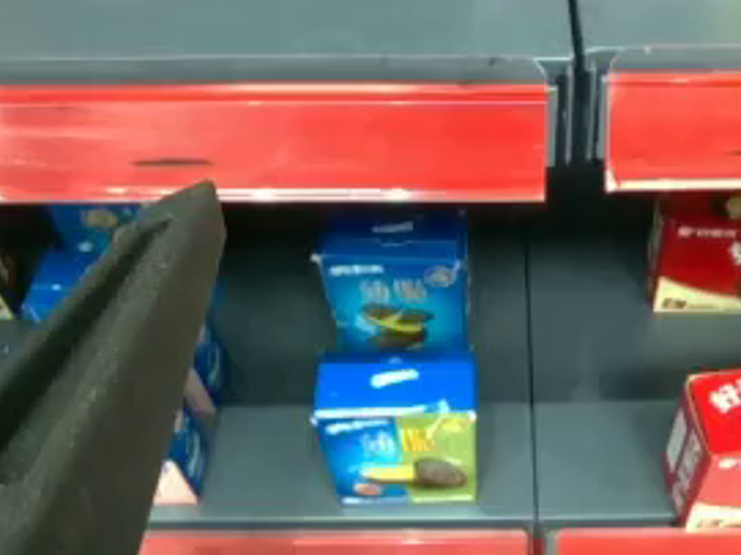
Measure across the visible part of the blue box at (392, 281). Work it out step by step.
Actual size ≈ 9.7 cm
Endpoints: (324, 281), (466, 281)
Size in the image = 466 - 324 = 142 px
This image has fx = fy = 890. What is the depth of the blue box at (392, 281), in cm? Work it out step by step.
Distance = focal length · actual size / size in the image = 890 · 9.7 / 142 = 60.8 cm
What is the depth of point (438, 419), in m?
0.53
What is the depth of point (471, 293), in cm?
73.4
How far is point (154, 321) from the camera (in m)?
0.10
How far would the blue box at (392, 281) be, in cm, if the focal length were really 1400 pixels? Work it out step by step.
Distance = focal length · actual size / size in the image = 1400 · 9.7 / 142 = 95.6 cm
